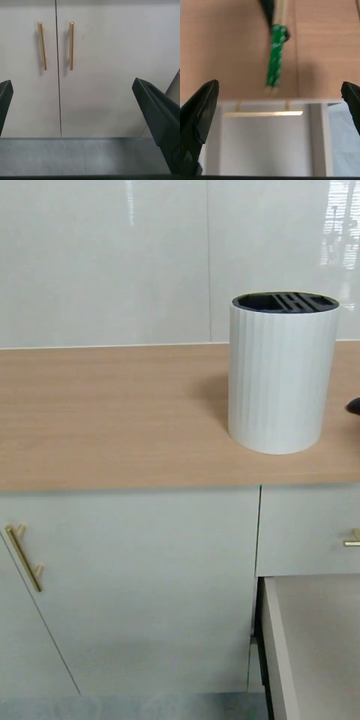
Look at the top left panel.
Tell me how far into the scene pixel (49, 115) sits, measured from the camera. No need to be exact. around 66 centimetres
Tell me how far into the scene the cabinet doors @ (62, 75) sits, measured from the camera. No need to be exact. around 53 centimetres
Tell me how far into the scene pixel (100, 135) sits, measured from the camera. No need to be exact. around 81 centimetres
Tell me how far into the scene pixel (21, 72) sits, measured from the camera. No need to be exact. around 50 centimetres
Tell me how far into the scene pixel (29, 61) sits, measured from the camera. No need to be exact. around 48 centimetres
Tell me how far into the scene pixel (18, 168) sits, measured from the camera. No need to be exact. around 73 centimetres
